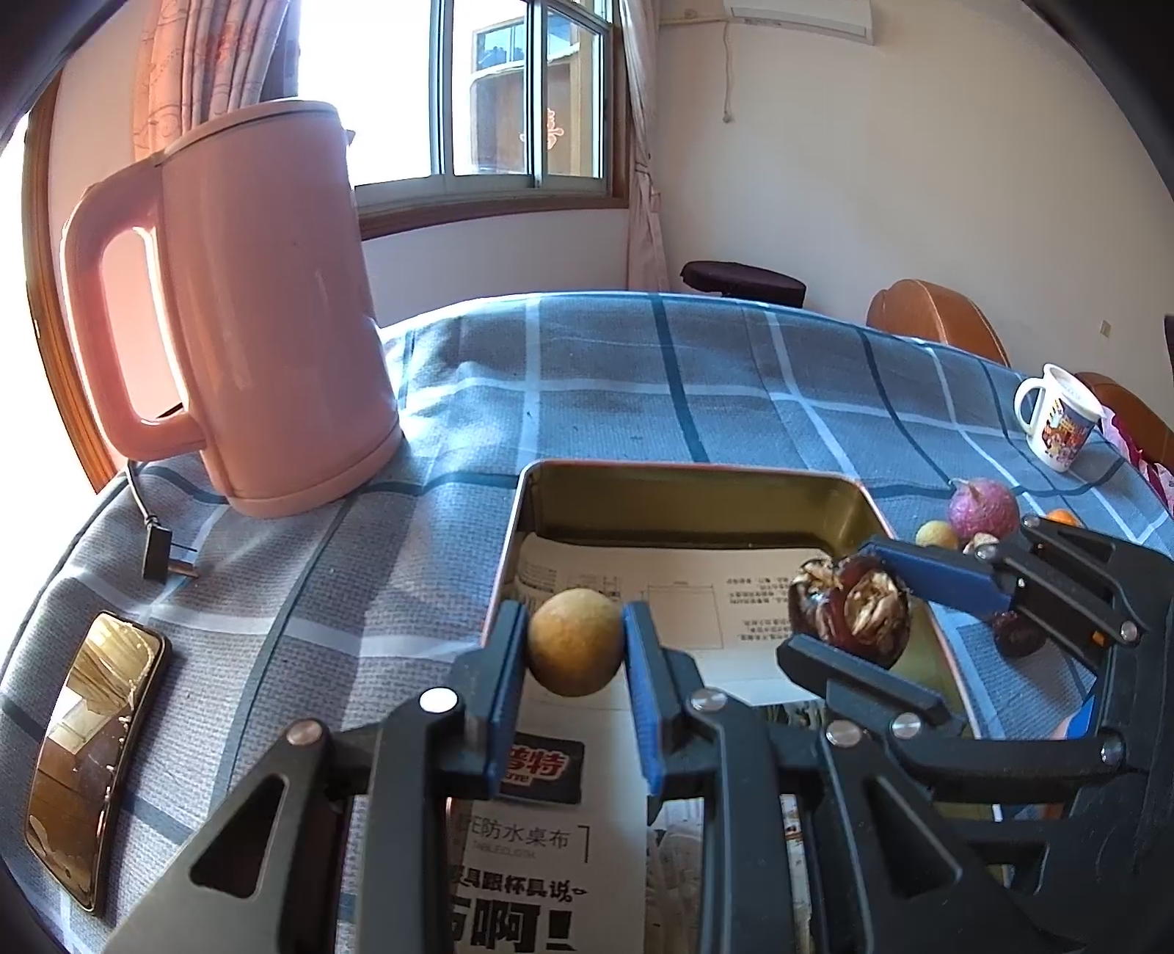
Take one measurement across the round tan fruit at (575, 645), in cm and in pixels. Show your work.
Actual size ≈ 2.7 cm
Edges: (575, 589), (575, 696)
Size in the image = 696 - 589 = 107 px
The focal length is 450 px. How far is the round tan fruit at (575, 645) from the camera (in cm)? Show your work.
Distance = focal length * actual size / size in the image = 450 * 2.7 / 107 = 11.4 cm
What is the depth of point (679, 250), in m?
2.19
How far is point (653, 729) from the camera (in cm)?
7.3
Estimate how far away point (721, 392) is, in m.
0.31
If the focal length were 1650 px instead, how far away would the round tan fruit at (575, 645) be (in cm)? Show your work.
Distance = focal length * actual size / size in the image = 1650 * 2.7 / 107 = 41.6 cm
